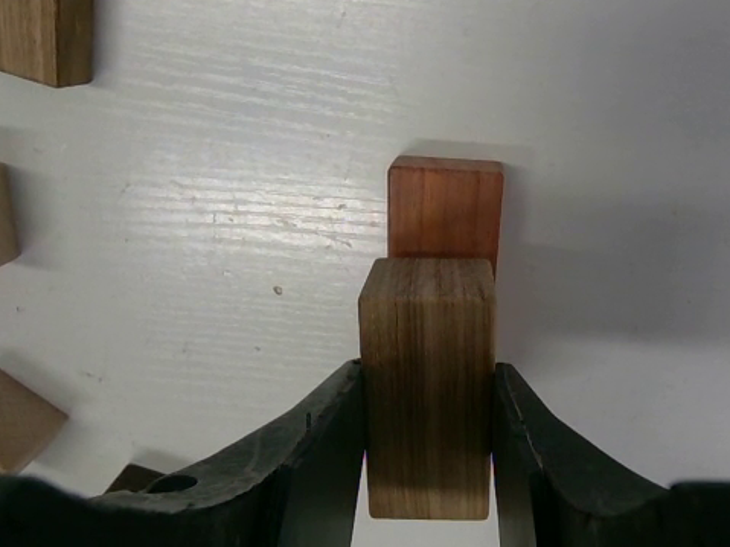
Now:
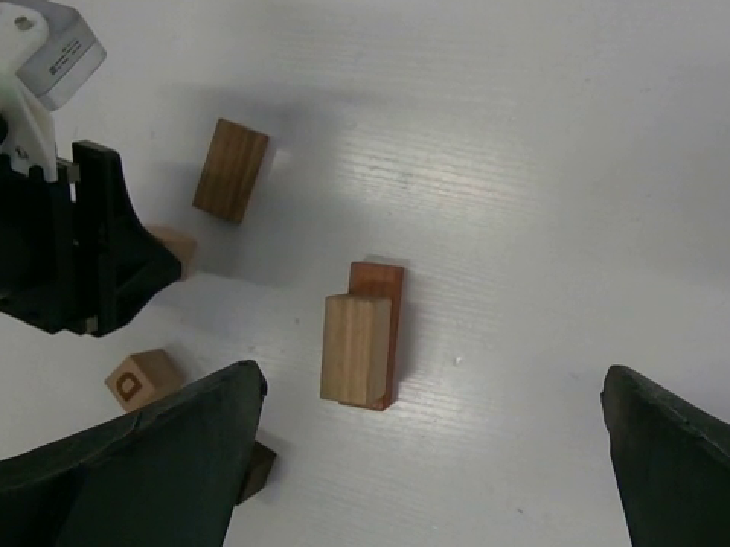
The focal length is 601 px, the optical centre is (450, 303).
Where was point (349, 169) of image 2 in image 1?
out of view
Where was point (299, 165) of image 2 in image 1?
out of view
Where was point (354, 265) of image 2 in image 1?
[405, 171]
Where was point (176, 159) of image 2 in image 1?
out of view
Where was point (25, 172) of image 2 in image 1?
moved
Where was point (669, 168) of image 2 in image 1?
out of view
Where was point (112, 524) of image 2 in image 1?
on the gripper
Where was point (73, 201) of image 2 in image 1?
moved
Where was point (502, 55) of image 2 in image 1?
out of view
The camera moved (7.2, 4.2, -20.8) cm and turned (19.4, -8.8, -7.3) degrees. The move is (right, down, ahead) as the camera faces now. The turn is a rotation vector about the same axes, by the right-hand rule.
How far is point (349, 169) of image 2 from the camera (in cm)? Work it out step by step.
Match in image 1: out of view, so can't triangulate
Estimated depth ~ 37.4 cm
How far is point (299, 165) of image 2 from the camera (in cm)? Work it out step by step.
Match in image 1: out of view, so can't triangulate
Estimated depth ~ 38.2 cm
